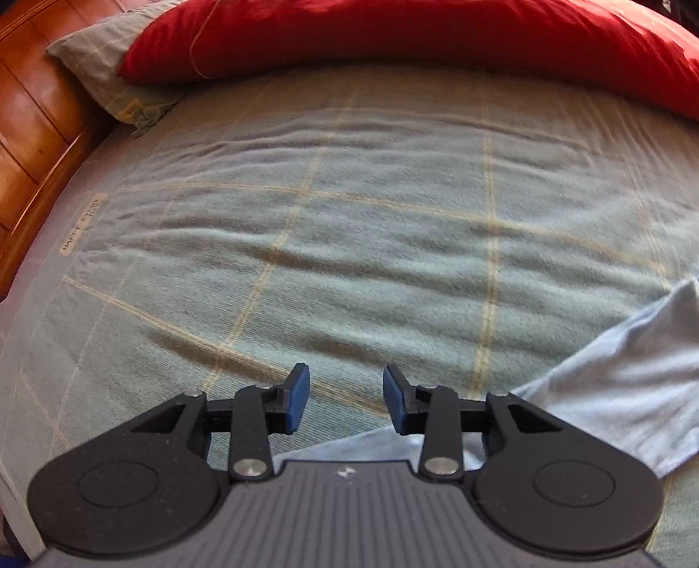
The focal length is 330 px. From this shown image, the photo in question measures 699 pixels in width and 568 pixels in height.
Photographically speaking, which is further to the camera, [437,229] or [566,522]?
[437,229]

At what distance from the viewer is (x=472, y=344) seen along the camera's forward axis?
183mm

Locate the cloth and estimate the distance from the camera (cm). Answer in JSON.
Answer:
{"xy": [612, 393], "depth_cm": 14.5}

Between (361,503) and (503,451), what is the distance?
0.04m

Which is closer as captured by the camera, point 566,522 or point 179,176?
point 566,522

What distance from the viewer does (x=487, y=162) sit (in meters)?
0.25

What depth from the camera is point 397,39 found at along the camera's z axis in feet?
1.10

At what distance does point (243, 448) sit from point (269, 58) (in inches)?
21.36

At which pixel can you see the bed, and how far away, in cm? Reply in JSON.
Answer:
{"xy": [349, 244], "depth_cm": 23.7}

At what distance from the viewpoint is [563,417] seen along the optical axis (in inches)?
5.83

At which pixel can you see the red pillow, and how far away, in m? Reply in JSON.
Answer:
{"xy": [393, 39], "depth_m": 0.335}

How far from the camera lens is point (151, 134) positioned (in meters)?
0.46

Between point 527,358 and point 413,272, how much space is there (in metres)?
0.09

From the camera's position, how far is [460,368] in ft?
0.58

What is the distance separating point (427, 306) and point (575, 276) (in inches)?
4.45

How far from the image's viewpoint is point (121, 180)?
39.8 cm

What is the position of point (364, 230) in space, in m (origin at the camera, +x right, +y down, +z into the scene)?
(0.014, -0.049, 0.240)

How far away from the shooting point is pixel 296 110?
0.36m

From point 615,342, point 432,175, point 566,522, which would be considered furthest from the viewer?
point 432,175

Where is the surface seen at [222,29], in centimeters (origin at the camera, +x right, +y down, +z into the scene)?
(-20.6, -44.3, 37.8)
